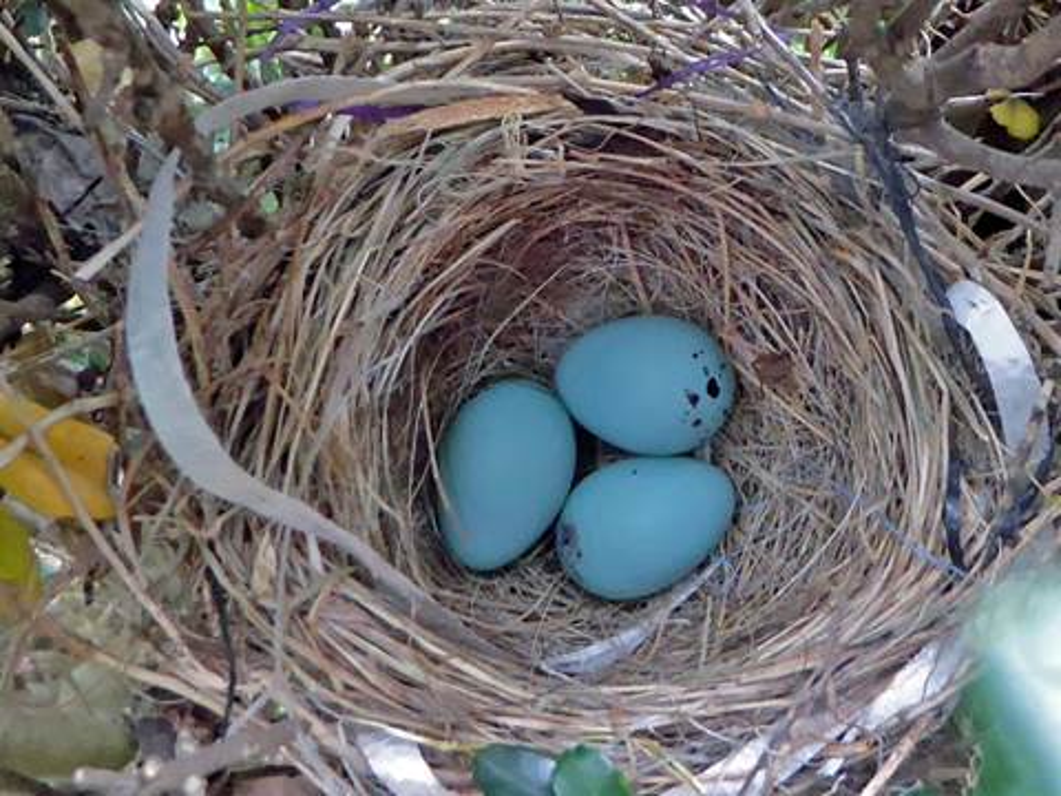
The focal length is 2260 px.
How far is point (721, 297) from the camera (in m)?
0.284
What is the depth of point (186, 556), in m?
0.242
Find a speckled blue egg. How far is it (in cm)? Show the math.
Pixel: (502, 474)
Edges: (474, 569), (533, 383)
Span in pixels = sqrt((533 - 474)^2 + (569 - 383)^2) = 195 px
Actual span: about 2.5 cm
Depth = focal length * actual span / span in pixels = 2260 * 2.5 / 195 = 29.0 cm
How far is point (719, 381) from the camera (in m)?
0.284
